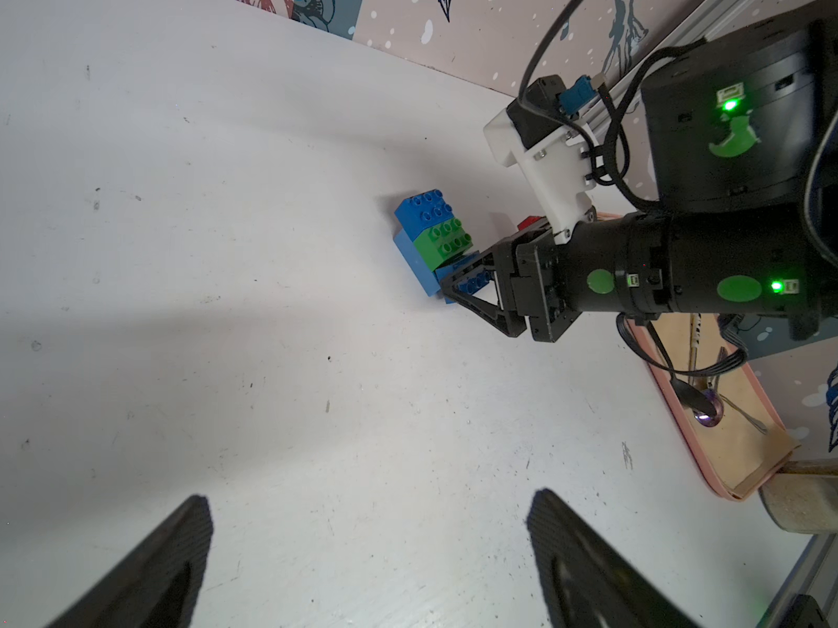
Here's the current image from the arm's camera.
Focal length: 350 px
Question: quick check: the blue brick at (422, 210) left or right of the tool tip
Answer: Right.

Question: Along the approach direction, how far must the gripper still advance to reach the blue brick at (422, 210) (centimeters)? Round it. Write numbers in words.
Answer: Twenty-six centimetres.

